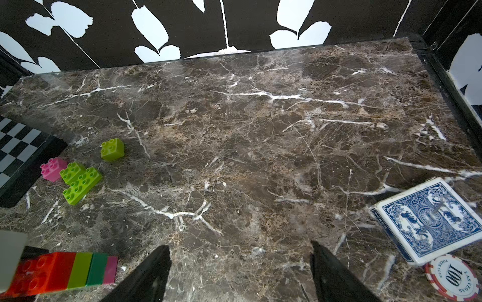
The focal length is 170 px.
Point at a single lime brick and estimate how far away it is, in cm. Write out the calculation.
Position in the image: (112, 149)
Endpoints: (112, 139), (112, 161)
Apparent size = 161 − 139 = 22 px
Physical size ≈ 4.1 cm
Distance from the camera = focal length × physical size ÷ apparent size = 170 × 4.1 ÷ 22 = 31.7 cm
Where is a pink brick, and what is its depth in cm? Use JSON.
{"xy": [52, 168], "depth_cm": 32.5}
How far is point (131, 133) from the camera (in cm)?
36.5
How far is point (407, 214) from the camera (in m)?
0.20
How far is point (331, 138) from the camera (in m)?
0.29
